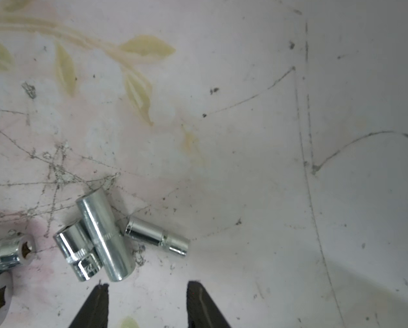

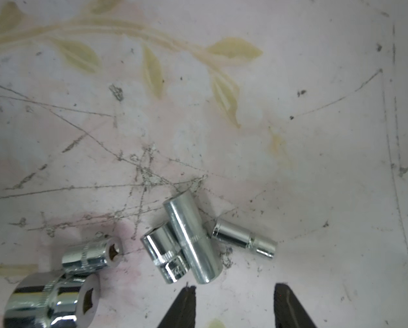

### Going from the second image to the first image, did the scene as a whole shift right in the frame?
no

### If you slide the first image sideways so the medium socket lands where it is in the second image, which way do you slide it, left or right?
right

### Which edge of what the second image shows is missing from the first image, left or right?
left

